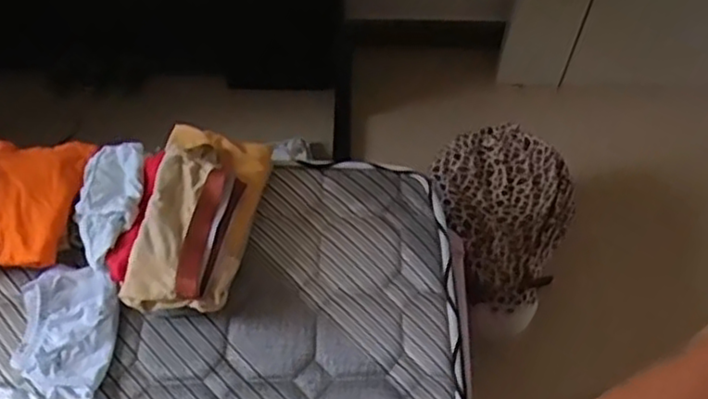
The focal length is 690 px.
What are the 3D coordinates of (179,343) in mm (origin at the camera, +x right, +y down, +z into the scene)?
(-237, 195, 936)

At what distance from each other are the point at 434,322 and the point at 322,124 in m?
0.878

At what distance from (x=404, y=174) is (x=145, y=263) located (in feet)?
1.345

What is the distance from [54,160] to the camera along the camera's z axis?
1.026 metres

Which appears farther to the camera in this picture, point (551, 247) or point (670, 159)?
point (670, 159)

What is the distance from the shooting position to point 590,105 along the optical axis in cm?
183.7

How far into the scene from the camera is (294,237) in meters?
1.023

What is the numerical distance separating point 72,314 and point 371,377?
412 millimetres

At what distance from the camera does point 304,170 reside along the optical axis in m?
1.077

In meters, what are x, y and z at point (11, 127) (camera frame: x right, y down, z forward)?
(-0.869, -0.182, 1.752)

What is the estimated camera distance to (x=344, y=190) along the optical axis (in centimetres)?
106.0

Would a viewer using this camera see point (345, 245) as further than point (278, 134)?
No

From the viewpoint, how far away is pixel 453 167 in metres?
1.337

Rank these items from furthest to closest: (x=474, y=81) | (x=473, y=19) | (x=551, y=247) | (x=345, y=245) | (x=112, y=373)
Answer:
(x=474, y=81)
(x=473, y=19)
(x=551, y=247)
(x=345, y=245)
(x=112, y=373)

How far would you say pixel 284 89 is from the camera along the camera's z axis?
68.27 inches

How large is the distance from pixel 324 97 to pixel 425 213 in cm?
72.8

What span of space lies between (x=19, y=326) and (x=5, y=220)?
0.148 meters

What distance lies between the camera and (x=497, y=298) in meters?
1.245

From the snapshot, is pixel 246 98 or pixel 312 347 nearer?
pixel 312 347

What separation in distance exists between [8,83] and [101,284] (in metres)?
0.983

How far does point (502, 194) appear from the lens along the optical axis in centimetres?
131.6

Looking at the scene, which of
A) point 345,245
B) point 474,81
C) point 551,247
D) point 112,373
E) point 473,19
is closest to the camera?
point 112,373

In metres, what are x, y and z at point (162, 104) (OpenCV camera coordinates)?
(-0.493, -0.244, 1.777)
